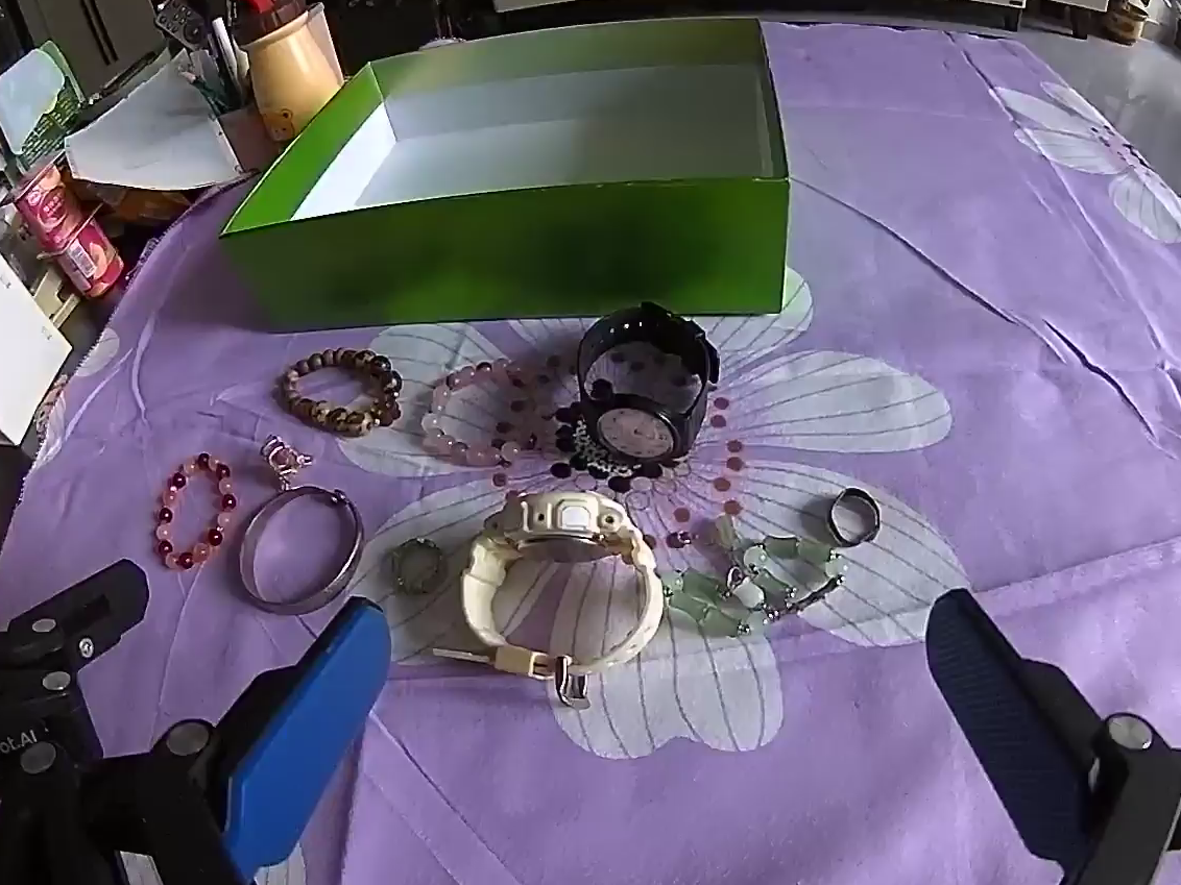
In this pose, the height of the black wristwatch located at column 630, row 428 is three centimetres.
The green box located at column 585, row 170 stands seven centimetres high.
